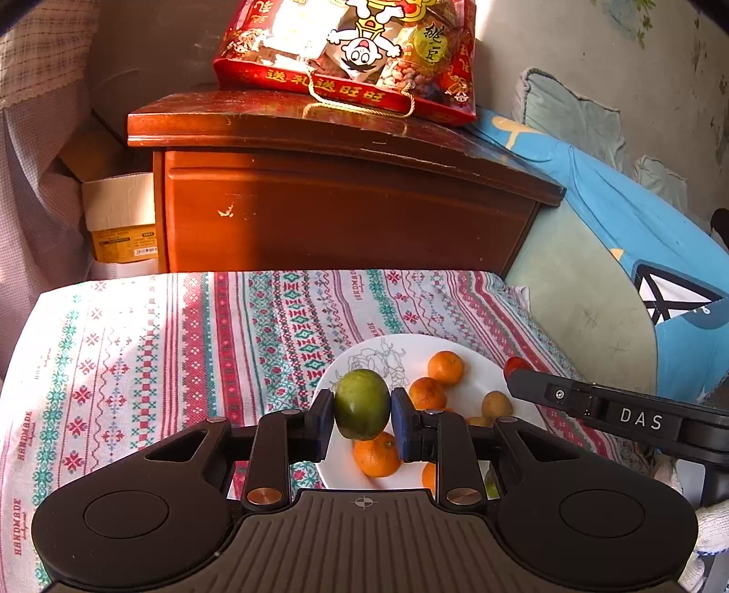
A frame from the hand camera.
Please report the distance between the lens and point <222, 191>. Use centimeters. 27.6 cm.
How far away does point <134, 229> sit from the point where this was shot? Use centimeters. 38.8 cm.
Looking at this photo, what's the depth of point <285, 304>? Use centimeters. 31.7 cm.
